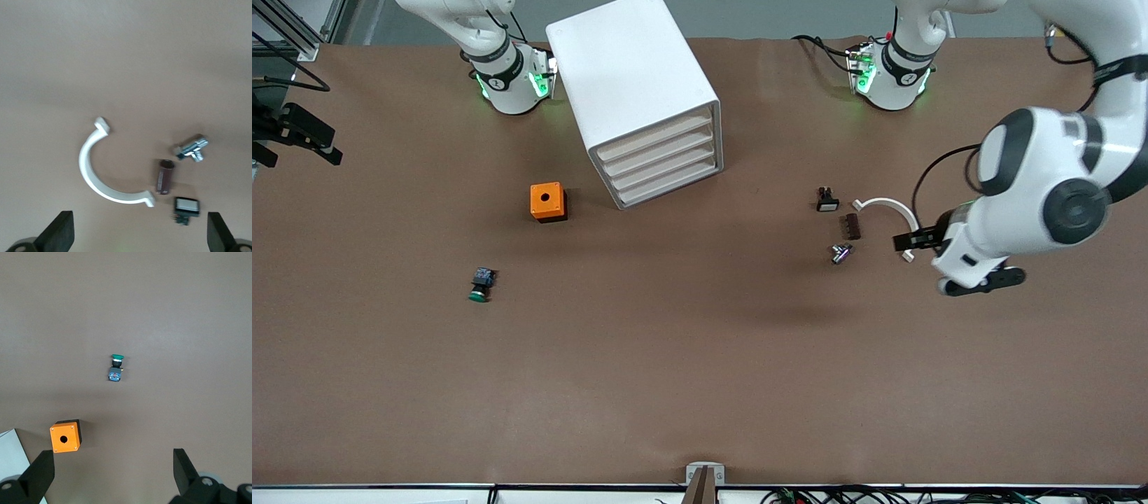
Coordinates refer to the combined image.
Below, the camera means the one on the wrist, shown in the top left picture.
[INFO] gripper-frame offset to the shiny metal fitting at (192,148): Right by 75 mm, up by 25 mm and forward by 231 mm.
[INFO] fingertip plane to the dark brown ridged block at (164,176): 246 mm.
[INFO] the dark brown ridged block at (164,176) lateral position vs fingertips: Right by 28 mm.
